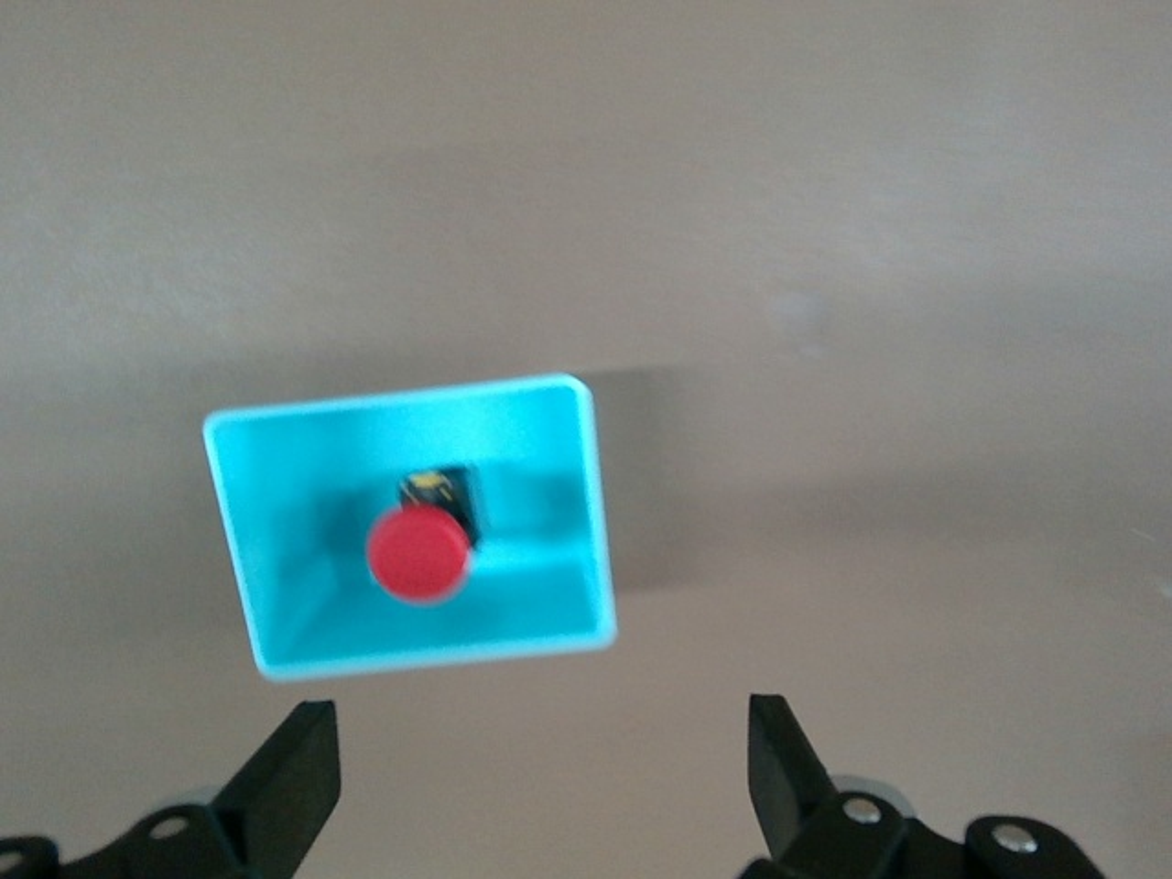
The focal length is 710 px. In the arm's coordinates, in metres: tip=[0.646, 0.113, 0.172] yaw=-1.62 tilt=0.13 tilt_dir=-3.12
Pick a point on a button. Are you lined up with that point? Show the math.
Button: at (420, 552)
Where the gripper would land: (566, 496)
Error right in the image ≈ -0.052 m
Error up in the image ≈ 0.002 m
Image right, in the arm's axes = (cos(yaw), sin(yaw)) = (cos(-1.62), sin(-1.62)) = (-0.049, -0.999)
Image up, in the arm's axes = (-sin(yaw), cos(yaw)) = (0.999, -0.049)
Move = error right × image right + error up × image up = -0.052 × (-0.049, -0.999) + 0.002 × (0.999, -0.049) = (0.005, 0.052) m
New position = tip + move = (0.646, 0.113) + (0.005, 0.052) = (0.651, 0.165) m
Distance to move = √(0.005² + 0.052²) = 0.052 m
Lined up (within 0.02 m)? 0.052 ≥ 0.02, so no
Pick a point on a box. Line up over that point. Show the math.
Box: at (552, 495)
Where the gripper would land: (566, 496)
Error right in the image ≈ -0.006 m
Error up in the image ≈ 0.001 m
Image right, in the arm's axes = (cos(yaw), sin(yaw)) = (cos(-1.62), sin(-1.62)) = (-0.049, -0.999)
Image up, in the arm's axes = (-sin(yaw), cos(yaw)) = (0.999, -0.049)
Move = error right × image right + error up × image up = -0.006 × (-0.049, -0.999) + 0.001 × (0.999, -0.049) = (0.001, 0.006) m
New position = tip + move = (0.646, 0.113) + (0.001, 0.006) = (0.647, 0.119) m
Distance to move = √(0.001² + 0.006²) = 0.006 m
Lined up to begin with (within 0.02 m)? 0.006 < 0.02, so yes
